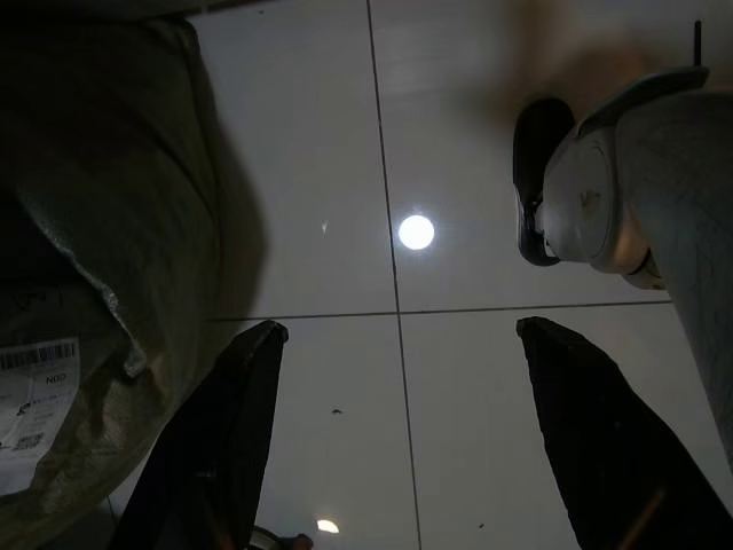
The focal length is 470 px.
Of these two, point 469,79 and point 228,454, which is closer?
point 228,454

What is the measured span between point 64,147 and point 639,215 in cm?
36.7

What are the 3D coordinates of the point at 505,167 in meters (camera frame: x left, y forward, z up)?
(-0.160, 0.561, 0.128)

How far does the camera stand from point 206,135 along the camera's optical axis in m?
0.557

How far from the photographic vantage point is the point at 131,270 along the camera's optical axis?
0.348m

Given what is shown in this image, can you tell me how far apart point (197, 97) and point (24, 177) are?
0.923 feet

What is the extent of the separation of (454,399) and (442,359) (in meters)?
0.064

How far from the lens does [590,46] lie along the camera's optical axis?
50.7cm

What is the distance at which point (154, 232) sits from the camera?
0.387 meters

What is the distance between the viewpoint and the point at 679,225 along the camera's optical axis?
155 mm

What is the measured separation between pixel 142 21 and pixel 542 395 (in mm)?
510

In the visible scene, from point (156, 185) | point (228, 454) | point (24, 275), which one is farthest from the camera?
point (156, 185)

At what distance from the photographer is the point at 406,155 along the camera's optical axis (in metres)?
0.572

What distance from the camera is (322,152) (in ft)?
1.891

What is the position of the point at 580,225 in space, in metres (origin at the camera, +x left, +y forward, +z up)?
(-0.115, 0.259, 0.027)

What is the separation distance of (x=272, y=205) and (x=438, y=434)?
40.0cm

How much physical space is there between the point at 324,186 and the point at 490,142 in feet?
0.682

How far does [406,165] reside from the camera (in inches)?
22.67

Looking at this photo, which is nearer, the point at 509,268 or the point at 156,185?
the point at 156,185

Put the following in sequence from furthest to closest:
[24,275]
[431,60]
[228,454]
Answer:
[431,60] > [24,275] > [228,454]

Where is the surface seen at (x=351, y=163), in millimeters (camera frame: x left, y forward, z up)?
(26, 580, 138)

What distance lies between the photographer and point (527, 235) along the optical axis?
541mm
